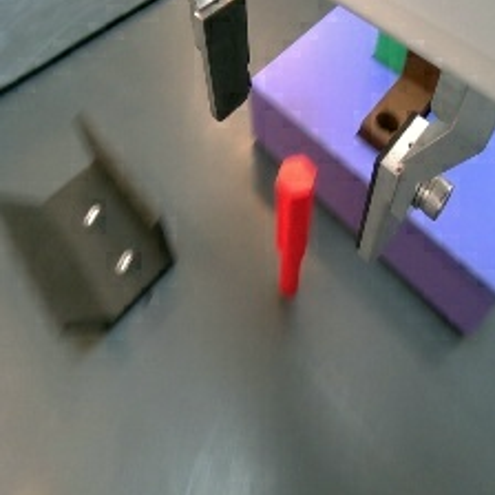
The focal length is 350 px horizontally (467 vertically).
If the camera focused exactly on the red peg, would the purple platform be blurred because it lies in front of the focus or behind the focus?
behind the focus
Advising a photographer using on-camera flash on two matching objects: which risks being overexposed, the red peg or the purple platform?
the red peg
